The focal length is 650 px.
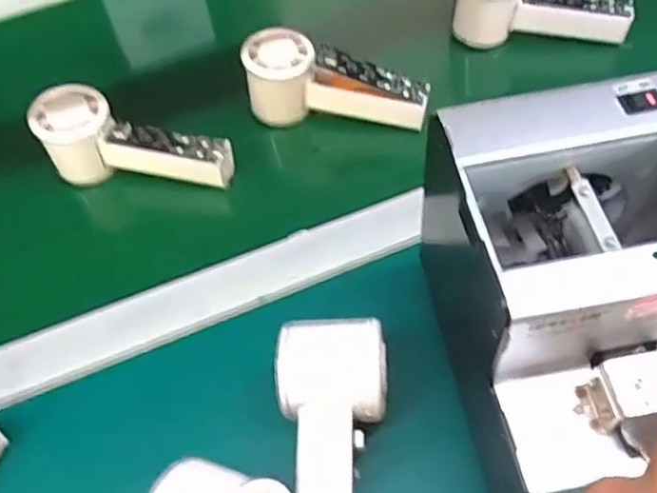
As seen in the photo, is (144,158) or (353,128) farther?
(353,128)

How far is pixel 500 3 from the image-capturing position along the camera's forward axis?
1.871ft

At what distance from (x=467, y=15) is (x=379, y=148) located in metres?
0.143

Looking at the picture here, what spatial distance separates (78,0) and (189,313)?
1.750 ft

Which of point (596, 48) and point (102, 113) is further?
point (596, 48)

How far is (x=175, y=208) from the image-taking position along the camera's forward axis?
21.55 inches

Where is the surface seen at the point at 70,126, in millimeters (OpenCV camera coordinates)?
(-196, -91, 501)

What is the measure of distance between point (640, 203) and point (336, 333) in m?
0.182

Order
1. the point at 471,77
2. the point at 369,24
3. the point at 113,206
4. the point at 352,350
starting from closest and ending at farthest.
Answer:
the point at 352,350, the point at 113,206, the point at 471,77, the point at 369,24

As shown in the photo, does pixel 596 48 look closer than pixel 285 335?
No

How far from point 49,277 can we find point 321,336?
27.14 inches

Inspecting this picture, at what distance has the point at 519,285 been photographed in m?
0.314

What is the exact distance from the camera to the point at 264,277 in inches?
18.17

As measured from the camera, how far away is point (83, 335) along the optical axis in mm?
437

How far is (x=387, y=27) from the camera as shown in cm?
97.2

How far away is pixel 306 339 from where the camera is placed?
36.7 cm

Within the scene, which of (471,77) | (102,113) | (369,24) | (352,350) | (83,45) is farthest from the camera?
(369,24)

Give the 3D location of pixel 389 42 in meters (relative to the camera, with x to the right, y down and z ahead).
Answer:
(0.091, -0.306, 0.978)

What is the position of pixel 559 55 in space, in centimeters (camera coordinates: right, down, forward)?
(21.4, -17.7, 60.0)

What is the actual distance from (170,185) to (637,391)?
0.381 m

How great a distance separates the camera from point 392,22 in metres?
0.970

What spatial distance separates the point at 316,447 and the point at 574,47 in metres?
0.444

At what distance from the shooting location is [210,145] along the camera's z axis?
501 millimetres
